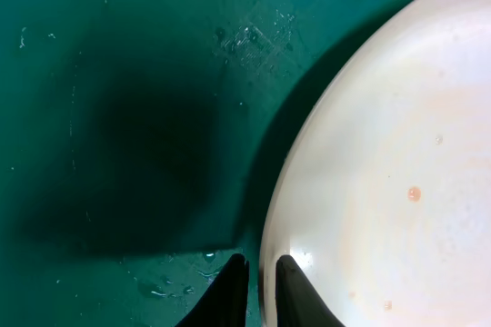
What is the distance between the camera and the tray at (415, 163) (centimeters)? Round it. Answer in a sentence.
I'd estimate 11cm.
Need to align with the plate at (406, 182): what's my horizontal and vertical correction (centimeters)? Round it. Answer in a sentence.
The move is 5cm to the right and 2cm up.
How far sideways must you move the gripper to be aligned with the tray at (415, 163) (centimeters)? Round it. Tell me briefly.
Should be 6cm to the right.
